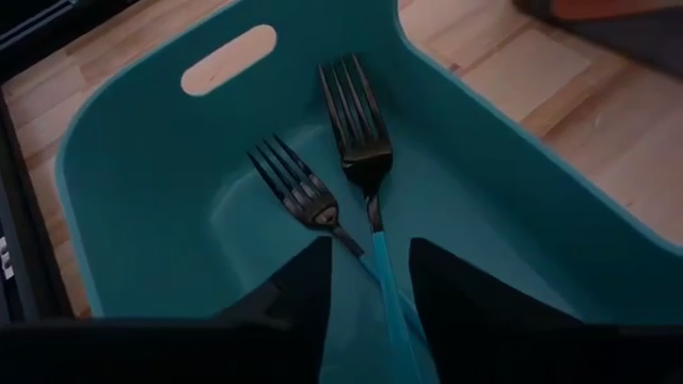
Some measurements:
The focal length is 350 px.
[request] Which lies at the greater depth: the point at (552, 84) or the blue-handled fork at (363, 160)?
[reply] the point at (552, 84)
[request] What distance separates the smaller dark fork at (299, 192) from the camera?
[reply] 17.2cm
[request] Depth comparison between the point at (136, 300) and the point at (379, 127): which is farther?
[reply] the point at (379, 127)
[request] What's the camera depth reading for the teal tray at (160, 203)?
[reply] 15.3cm
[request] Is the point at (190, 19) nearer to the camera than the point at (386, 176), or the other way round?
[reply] the point at (386, 176)
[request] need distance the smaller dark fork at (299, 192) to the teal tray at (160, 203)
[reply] 6.3cm
